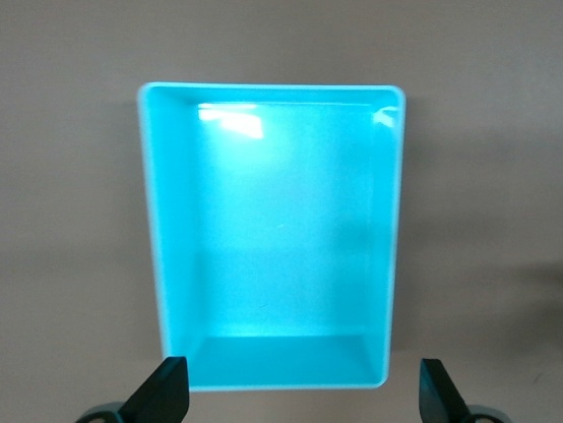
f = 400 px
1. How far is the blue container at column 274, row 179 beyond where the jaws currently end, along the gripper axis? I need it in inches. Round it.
The blue container at column 274, row 179: 13 inches.
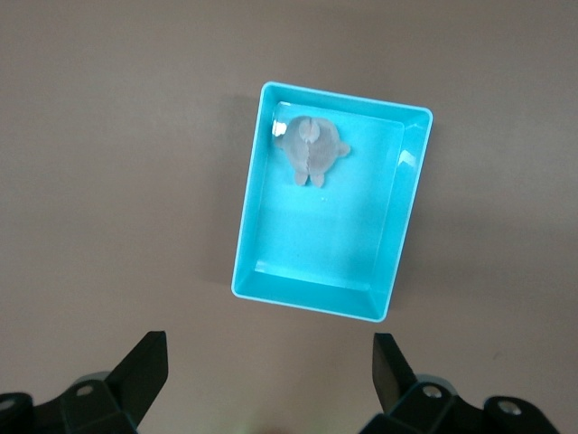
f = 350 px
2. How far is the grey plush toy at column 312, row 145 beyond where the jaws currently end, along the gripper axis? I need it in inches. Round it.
The grey plush toy at column 312, row 145: 15 inches.
